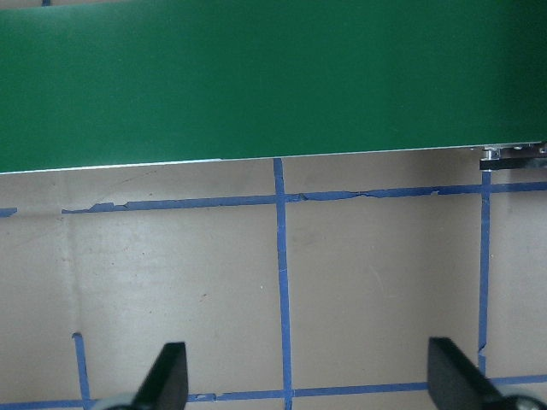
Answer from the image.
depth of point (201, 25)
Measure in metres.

0.366 m

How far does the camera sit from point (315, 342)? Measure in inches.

19.1 in

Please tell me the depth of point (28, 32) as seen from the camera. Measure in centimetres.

36.5 cm

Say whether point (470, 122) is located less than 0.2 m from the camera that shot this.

no

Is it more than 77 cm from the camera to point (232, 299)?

no

